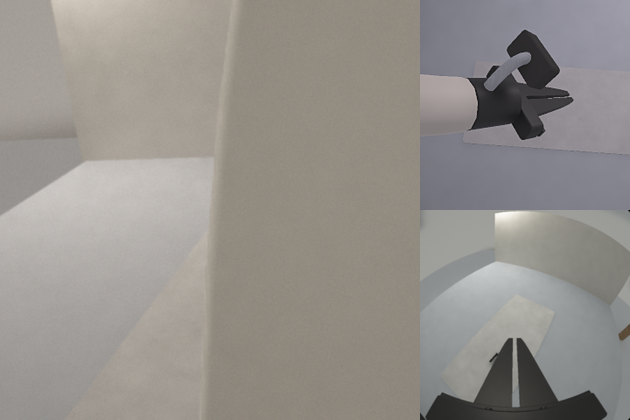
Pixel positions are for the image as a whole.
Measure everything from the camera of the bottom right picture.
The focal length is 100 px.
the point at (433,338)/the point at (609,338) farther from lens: The point at (609,338).
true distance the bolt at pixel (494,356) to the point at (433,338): 28.4 cm.
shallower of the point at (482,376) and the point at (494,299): The point at (482,376).
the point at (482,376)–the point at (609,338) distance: 63.2 cm.
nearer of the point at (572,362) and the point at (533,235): The point at (572,362).
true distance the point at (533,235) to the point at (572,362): 80.7 cm.
